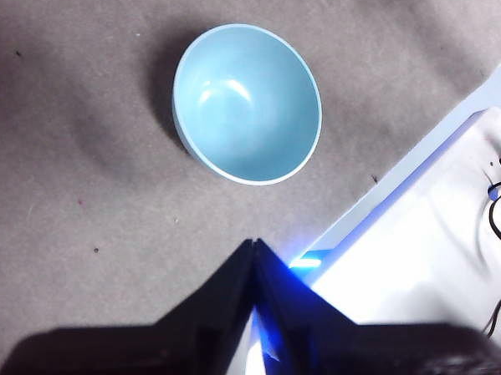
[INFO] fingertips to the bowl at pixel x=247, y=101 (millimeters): 226
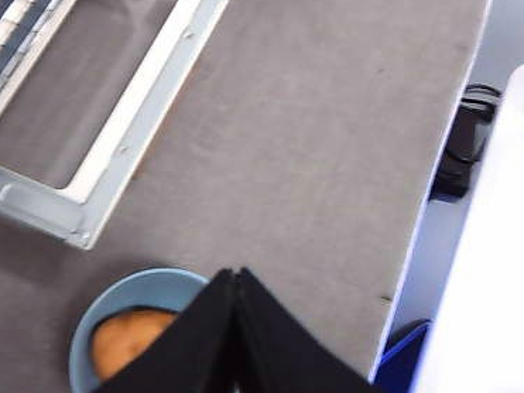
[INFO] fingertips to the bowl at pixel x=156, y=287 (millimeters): 355
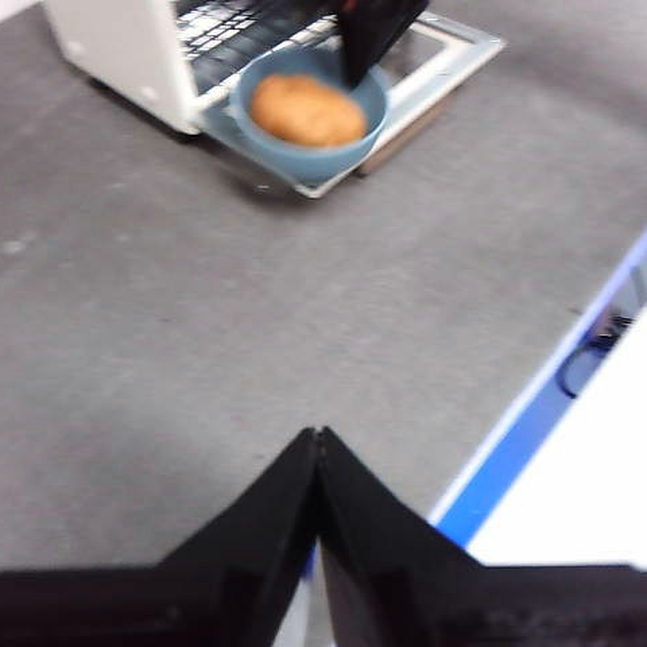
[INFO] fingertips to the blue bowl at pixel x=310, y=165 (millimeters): 416
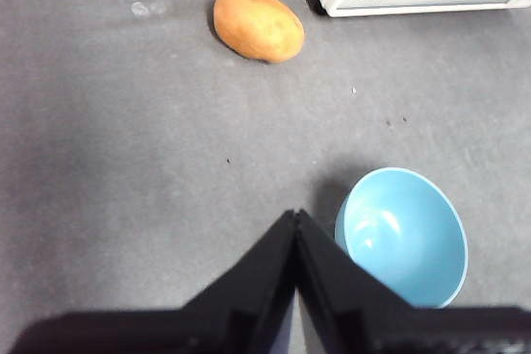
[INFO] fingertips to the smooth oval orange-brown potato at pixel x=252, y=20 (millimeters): 320
